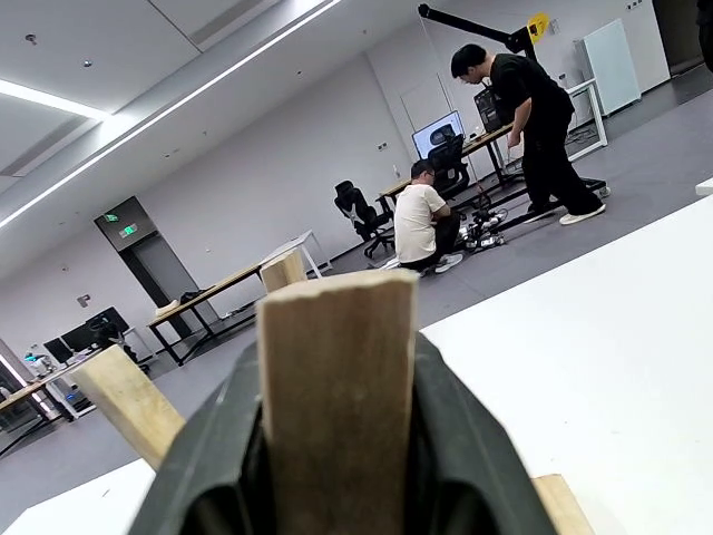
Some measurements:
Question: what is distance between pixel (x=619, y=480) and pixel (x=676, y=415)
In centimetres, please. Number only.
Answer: 6.7

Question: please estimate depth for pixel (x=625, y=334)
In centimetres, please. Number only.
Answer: 31.5

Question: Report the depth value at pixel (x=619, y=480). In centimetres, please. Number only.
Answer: 21.7

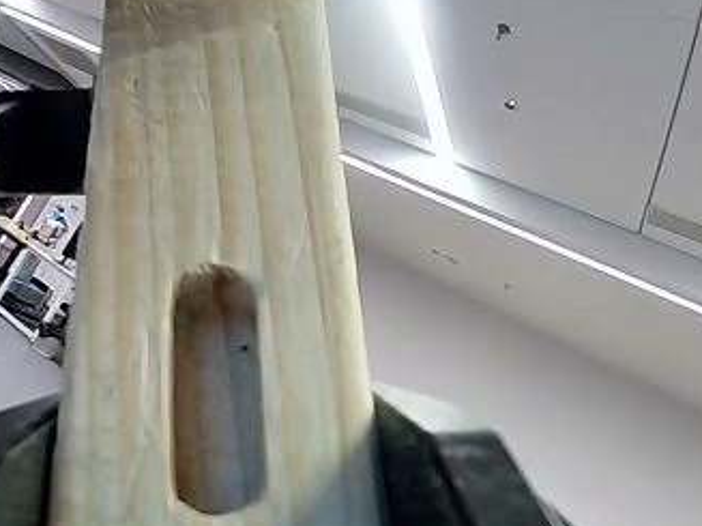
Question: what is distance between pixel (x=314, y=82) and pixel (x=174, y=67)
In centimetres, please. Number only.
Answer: 2.3

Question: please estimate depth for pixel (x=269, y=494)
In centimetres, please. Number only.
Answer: 7.4

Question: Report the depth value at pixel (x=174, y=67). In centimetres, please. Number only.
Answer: 10.9

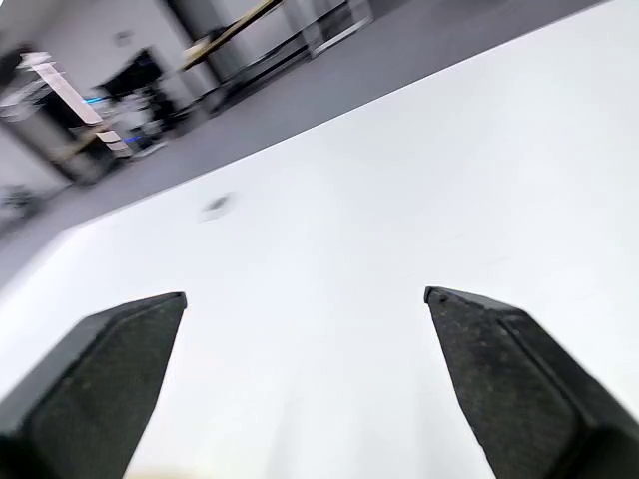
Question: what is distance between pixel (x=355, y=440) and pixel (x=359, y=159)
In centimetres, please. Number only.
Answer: 30.2

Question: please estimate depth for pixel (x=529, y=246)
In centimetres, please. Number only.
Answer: 19.8

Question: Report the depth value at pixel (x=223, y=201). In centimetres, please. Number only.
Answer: 50.6

